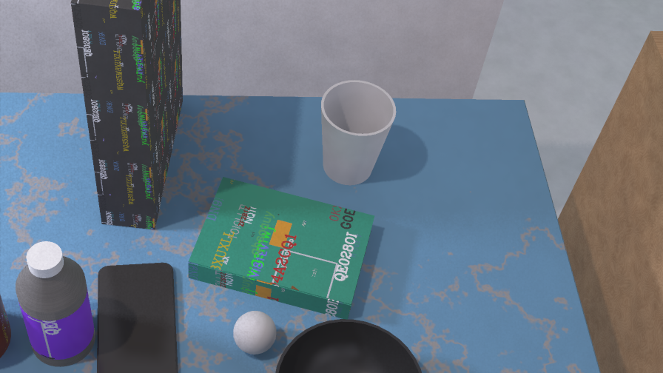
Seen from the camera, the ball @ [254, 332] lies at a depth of 0.925m.
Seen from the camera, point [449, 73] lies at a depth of 1.447m.
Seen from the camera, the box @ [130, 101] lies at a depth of 0.877m.
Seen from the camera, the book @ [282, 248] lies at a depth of 1.002m.
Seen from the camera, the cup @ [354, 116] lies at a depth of 1.100m.
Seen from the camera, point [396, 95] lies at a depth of 1.475m.
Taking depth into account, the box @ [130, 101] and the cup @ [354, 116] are 0.308m apart.
